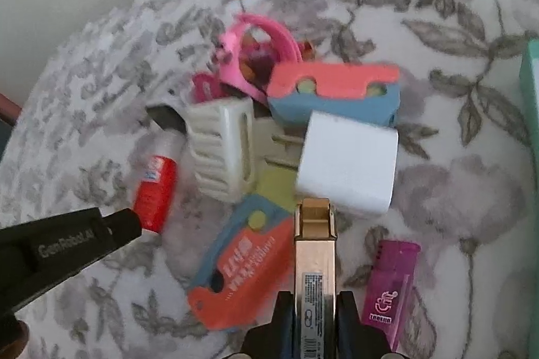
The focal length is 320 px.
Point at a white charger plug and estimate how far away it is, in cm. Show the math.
Position in the image: (347, 171)
Edge pixels: (301, 154), (394, 175)
Size in the image = √((394 − 301)² + (175 − 154)²) = 95 px
True size ≈ 4.2 cm
Distance = focal length × true size / size in the image = 320 × 4.2 / 95 = 14.1 cm
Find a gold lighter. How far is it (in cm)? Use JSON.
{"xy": [314, 292], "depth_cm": 11.0}
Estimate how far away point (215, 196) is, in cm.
16.5
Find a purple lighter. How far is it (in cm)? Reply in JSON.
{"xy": [391, 287], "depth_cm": 13.5}
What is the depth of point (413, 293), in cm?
14.1
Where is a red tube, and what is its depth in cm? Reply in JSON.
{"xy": [156, 191], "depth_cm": 19.4}
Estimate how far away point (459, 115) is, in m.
0.156
